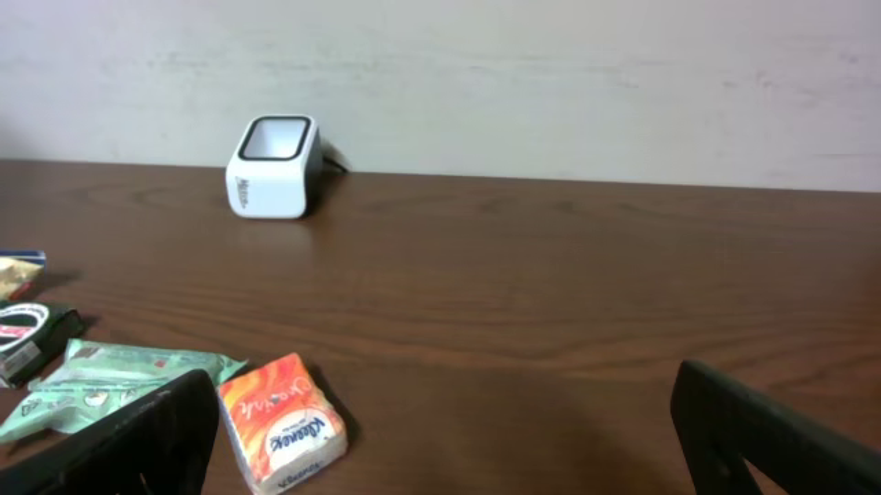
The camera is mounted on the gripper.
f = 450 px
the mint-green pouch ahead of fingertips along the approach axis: 144 millimeters
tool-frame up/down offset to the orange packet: 117 millimeters down
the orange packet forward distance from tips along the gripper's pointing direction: 104 millimeters
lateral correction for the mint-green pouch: 205 millimeters to the left
